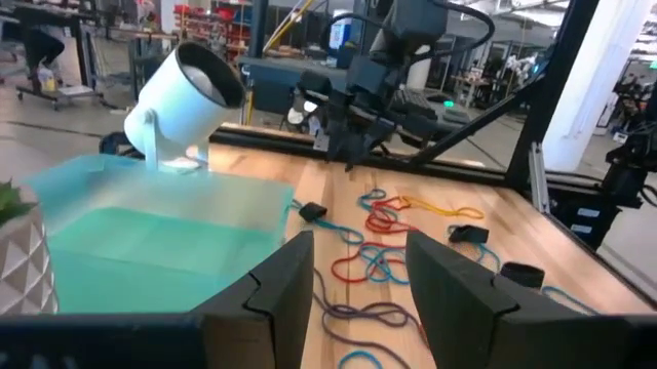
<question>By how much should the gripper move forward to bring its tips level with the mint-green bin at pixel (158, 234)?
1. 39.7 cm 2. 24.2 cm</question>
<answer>2</answer>
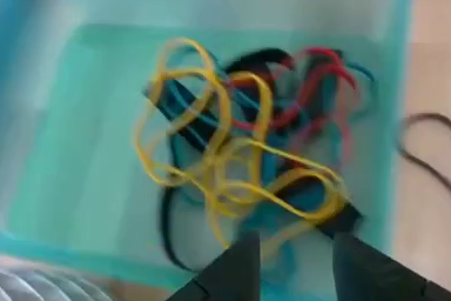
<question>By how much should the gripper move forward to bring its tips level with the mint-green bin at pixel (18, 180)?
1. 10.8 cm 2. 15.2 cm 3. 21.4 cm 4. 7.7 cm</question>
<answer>2</answer>
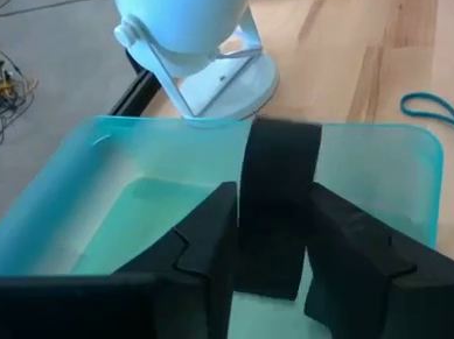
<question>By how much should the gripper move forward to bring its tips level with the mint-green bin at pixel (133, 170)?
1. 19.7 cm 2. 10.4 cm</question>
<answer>1</answer>
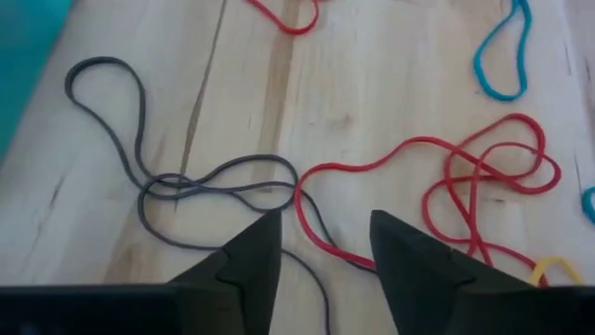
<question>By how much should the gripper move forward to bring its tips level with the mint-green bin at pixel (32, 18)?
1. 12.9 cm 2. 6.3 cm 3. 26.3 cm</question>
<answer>2</answer>
